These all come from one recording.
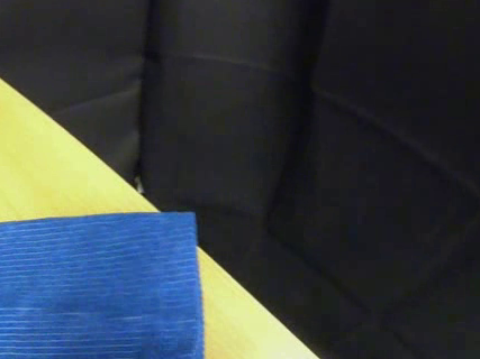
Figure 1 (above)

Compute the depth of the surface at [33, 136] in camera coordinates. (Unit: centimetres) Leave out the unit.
24.0

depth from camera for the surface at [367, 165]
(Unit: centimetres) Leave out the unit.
46.9

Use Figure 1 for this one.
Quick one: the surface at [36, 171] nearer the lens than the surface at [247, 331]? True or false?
false

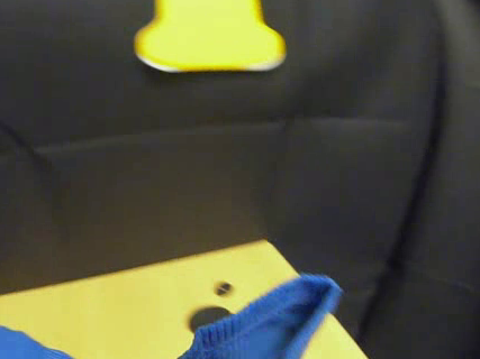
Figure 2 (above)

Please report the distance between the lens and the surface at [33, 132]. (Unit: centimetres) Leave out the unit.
34.2

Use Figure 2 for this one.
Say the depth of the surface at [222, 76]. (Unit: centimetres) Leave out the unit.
40.8

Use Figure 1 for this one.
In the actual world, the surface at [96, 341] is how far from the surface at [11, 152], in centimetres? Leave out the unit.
17.4

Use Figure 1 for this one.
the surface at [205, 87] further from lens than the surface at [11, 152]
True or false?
true

